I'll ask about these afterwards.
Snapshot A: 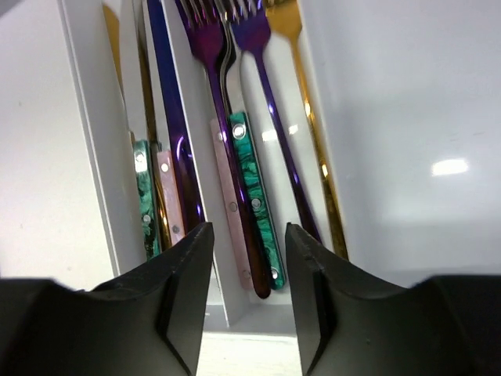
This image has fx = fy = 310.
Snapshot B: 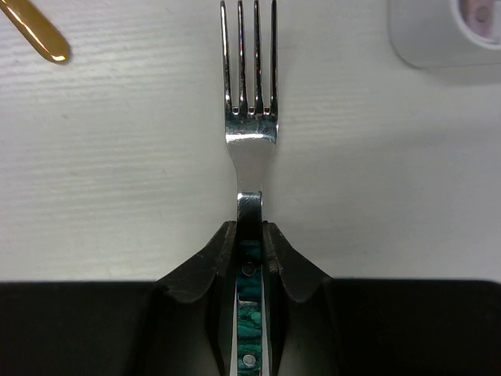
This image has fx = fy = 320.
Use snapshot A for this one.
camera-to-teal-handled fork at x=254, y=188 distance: 20.0 cm
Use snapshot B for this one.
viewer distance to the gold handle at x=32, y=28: 12.9 cm
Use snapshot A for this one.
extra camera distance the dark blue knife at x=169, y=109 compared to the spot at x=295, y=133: 3.4 cm
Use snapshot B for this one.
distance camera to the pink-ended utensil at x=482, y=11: 13.9 cm
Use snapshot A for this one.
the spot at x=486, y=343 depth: 2.9 cm
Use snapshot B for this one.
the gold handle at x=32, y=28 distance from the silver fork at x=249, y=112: 9.6 cm
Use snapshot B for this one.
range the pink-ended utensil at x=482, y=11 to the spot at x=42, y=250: 22.7 cm
